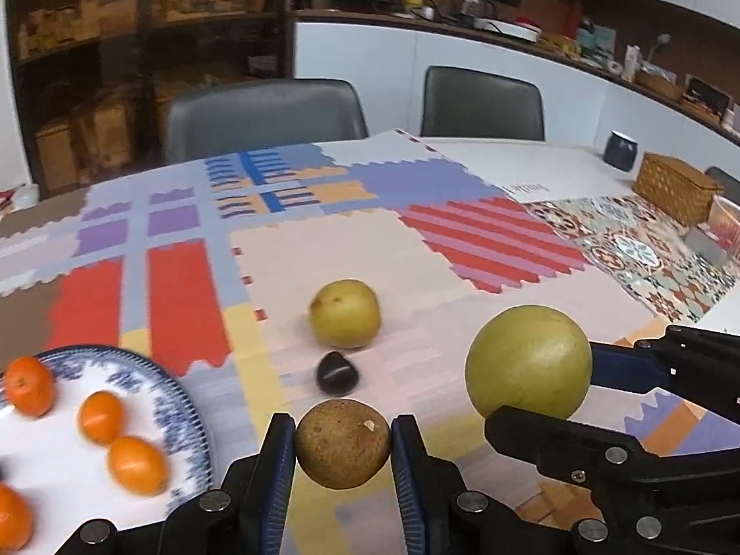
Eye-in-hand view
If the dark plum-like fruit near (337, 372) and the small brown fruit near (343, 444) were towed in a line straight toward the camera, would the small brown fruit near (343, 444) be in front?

yes

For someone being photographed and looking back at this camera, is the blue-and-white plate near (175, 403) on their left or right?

right

